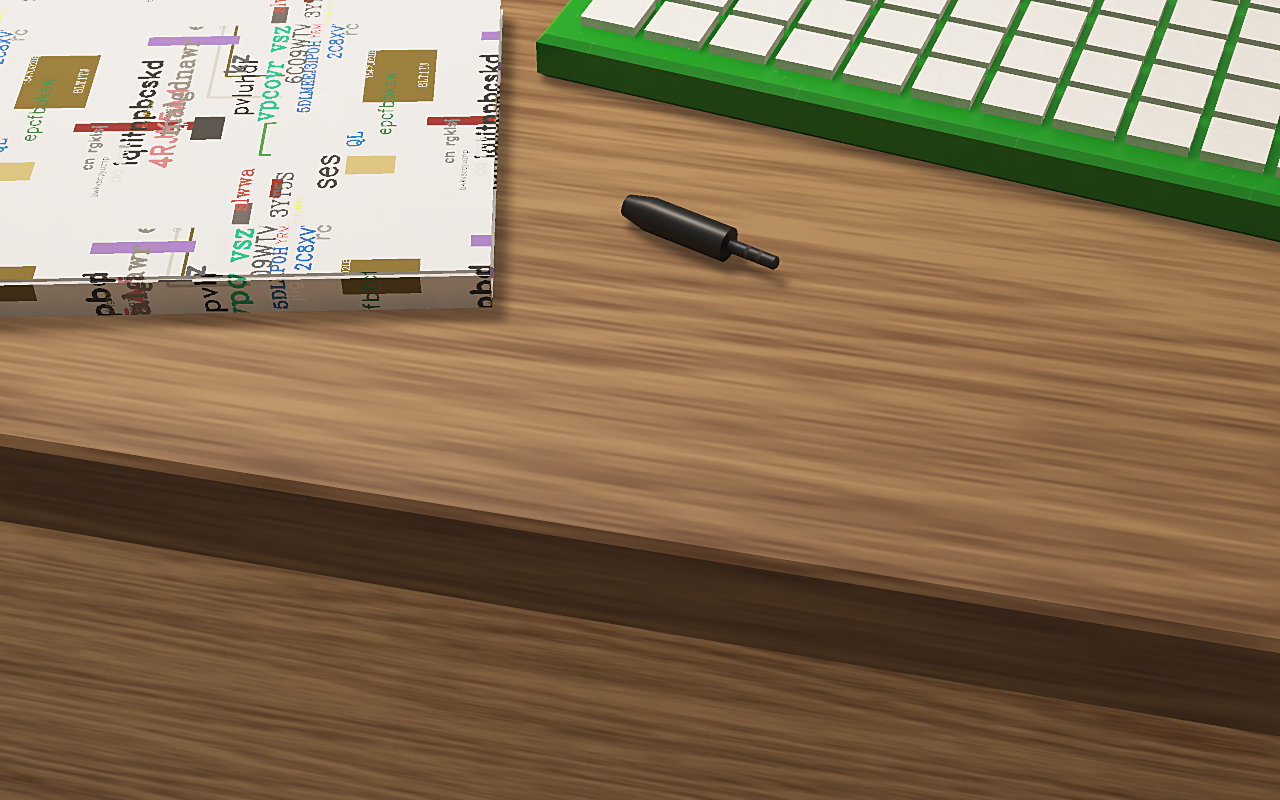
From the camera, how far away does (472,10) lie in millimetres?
564

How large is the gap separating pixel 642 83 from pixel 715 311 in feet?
0.30

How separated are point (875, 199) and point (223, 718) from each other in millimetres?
940

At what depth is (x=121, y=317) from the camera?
1.581ft

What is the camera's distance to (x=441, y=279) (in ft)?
1.57

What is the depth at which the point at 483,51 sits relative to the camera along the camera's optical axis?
54.8 centimetres

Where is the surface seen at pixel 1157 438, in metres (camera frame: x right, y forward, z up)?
(0.117, 0.450, -0.009)

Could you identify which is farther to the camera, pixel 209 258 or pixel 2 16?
pixel 2 16

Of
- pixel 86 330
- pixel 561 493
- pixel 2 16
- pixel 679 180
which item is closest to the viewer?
pixel 561 493

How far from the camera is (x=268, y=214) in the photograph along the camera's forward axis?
19.44 inches

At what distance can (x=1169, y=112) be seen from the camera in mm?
516

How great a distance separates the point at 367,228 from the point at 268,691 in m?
0.93

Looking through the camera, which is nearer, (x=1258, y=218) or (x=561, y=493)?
(x=561, y=493)

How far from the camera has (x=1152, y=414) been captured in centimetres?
45.6

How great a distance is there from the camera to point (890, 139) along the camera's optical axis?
1.725 ft

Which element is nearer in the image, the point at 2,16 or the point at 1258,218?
the point at 1258,218

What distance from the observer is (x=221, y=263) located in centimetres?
47.9

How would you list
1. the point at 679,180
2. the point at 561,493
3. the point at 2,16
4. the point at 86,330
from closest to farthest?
the point at 561,493 → the point at 86,330 → the point at 679,180 → the point at 2,16

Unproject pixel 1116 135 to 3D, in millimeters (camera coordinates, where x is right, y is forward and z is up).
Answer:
(123, 513, 68)

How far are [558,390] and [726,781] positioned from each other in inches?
34.98

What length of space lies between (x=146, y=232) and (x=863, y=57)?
0.637 feet

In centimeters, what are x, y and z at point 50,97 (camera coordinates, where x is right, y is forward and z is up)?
(-15.8, 53.2, 8.1)

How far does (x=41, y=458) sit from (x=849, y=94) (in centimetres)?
22.7
